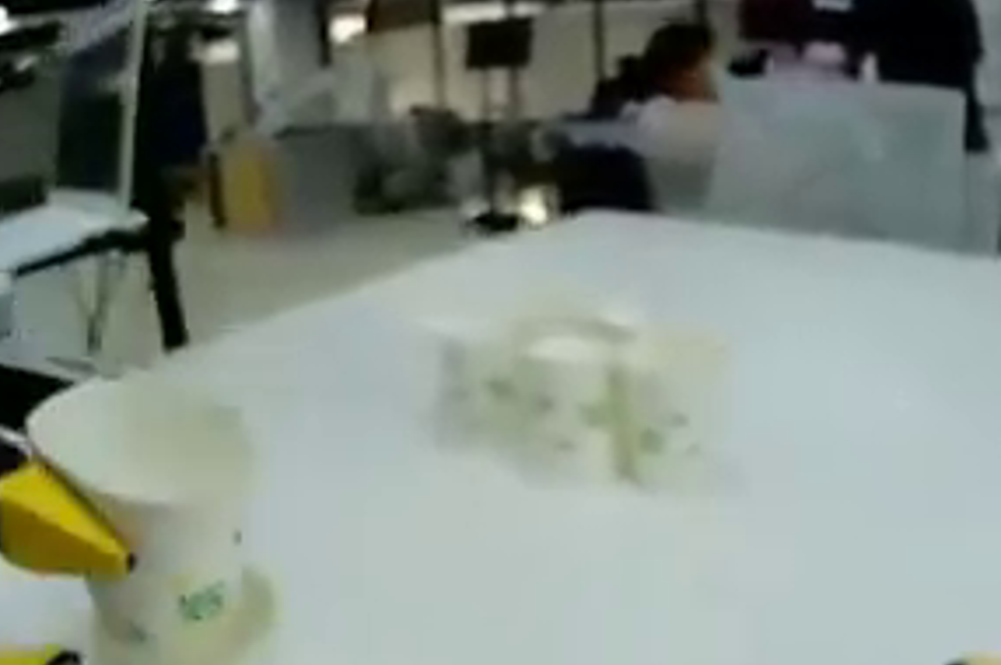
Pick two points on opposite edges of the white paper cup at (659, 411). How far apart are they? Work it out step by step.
True size ≈ 6.0 cm
Edge pixels: (621, 411), (719, 411)
Apparent size = 719 - 621 = 98 px
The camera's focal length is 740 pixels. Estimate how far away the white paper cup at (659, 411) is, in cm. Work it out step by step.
Depth = focal length * true size / apparent size = 740 * 6.0 / 98 = 45.3 cm
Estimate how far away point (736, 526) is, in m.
0.40
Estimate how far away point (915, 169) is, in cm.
101.8
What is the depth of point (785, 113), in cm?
115.9
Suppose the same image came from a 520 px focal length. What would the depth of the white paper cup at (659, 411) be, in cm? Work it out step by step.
Depth = focal length * true size / apparent size = 520 * 6.0 / 98 = 31.8 cm
